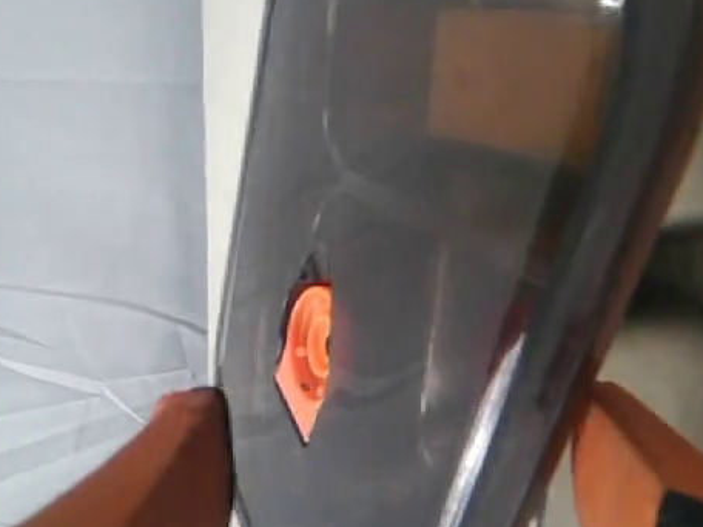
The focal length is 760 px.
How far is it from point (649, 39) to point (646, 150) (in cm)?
1.4

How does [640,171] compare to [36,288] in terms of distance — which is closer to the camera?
[640,171]

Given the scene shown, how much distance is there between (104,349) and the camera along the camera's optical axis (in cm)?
62.7

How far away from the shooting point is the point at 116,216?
2.029ft

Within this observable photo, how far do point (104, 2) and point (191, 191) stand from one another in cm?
16.0

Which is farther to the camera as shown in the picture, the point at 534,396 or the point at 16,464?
the point at 16,464

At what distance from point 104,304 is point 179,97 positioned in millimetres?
178

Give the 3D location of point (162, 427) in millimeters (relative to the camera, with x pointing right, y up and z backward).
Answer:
(-25, -22, -104)

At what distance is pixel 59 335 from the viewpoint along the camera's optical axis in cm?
61.1

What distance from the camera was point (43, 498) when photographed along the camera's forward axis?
2.039 feet

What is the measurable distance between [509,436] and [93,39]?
564 millimetres

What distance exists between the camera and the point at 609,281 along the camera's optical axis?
0.101 m

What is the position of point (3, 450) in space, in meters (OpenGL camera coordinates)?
(-0.264, -0.142, -0.604)

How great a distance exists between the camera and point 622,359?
16.0 cm

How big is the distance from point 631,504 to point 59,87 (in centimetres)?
58.0

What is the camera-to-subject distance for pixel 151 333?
64.2 centimetres

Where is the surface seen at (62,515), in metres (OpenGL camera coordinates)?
(-0.030, -0.026, -0.083)

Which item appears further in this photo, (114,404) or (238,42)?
(114,404)

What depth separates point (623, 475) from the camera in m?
0.096

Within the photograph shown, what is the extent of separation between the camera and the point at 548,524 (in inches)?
5.69

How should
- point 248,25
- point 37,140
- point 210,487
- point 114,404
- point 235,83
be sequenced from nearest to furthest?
point 210,487, point 248,25, point 235,83, point 37,140, point 114,404

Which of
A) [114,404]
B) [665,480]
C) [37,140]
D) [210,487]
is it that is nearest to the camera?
[665,480]

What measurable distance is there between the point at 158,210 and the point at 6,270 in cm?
11.8
